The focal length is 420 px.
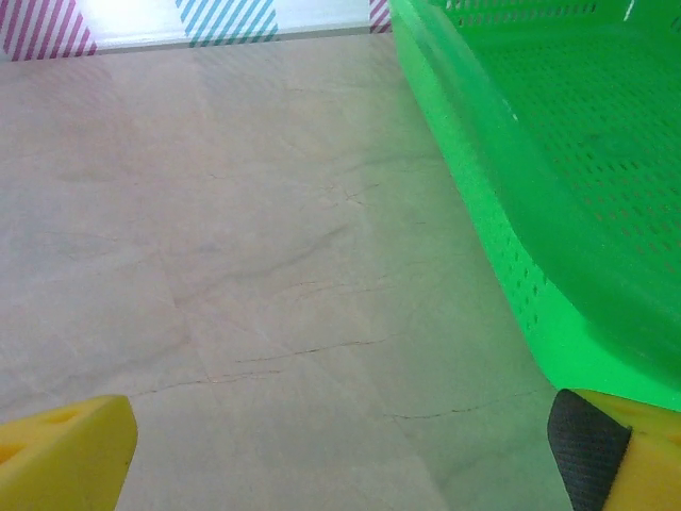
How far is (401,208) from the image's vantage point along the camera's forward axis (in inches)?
9.10

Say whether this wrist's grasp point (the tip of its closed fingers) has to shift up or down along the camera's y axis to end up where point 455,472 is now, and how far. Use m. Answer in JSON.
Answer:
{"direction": "down", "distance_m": 0.040}

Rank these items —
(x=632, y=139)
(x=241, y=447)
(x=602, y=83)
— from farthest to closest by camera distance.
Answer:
1. (x=602, y=83)
2. (x=632, y=139)
3. (x=241, y=447)

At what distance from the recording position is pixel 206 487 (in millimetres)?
146

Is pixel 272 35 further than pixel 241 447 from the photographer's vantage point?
Yes

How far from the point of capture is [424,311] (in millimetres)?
188

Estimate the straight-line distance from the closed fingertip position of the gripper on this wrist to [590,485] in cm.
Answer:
5.0

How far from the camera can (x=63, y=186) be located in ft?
0.861

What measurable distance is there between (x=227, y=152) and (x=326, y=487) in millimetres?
209

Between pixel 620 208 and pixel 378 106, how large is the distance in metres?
0.167

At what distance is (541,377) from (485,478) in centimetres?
4.7

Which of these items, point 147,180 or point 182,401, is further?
point 147,180

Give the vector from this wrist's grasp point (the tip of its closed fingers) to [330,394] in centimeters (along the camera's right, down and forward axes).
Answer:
(-0.4, 1.9, 7.3)

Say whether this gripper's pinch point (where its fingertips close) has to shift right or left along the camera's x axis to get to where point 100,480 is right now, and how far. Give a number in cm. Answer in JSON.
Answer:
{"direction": "left", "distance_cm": 4.7}

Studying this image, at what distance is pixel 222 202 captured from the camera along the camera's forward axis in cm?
24.3

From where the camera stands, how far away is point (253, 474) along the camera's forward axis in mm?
148

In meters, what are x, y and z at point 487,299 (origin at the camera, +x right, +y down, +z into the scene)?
(0.069, 0.019, 0.189)

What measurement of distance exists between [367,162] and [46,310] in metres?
0.190

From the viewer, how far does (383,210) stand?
231 millimetres

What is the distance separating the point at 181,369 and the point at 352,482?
0.084 m

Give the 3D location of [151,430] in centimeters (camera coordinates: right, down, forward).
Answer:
(-7.1, 6.7, 16.0)

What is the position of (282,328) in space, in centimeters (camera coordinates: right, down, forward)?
(-2.4, 3.2, 18.6)

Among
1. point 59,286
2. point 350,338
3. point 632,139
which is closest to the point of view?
point 350,338

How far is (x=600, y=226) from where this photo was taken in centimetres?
20.4

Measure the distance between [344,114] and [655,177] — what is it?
191mm

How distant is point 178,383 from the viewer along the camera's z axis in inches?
6.78

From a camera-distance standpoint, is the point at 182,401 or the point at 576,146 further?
the point at 576,146
